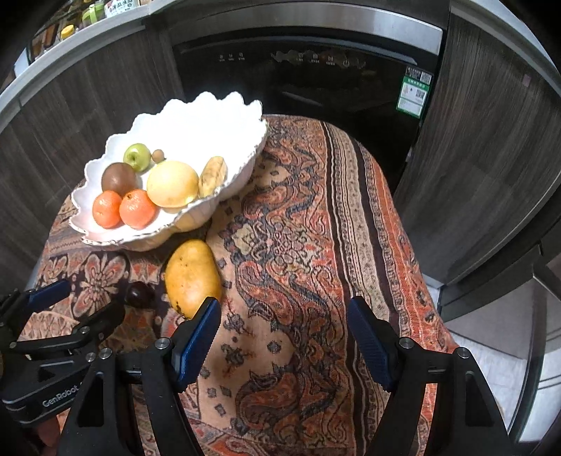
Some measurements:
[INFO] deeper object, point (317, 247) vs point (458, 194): point (458, 194)
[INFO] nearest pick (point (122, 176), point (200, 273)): point (200, 273)
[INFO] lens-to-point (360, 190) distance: 9.3 inches
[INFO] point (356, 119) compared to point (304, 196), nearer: point (304, 196)
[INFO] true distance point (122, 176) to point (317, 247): 10.2 inches
